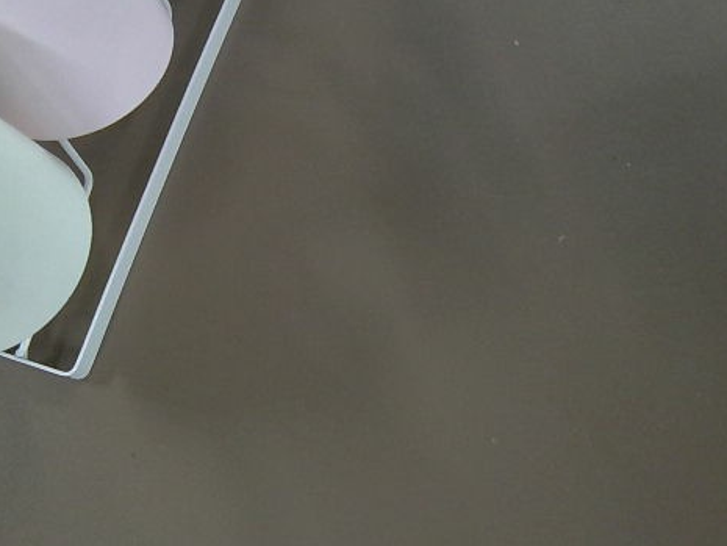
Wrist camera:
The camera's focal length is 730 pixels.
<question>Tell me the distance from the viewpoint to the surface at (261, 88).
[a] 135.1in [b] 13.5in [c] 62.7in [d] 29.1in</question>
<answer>b</answer>
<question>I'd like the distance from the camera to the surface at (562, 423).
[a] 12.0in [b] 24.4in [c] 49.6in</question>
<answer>a</answer>
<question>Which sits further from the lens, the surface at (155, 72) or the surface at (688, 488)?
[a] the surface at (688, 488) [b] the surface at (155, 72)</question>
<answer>a</answer>
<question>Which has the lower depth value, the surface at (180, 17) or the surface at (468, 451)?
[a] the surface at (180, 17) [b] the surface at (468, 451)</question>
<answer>b</answer>
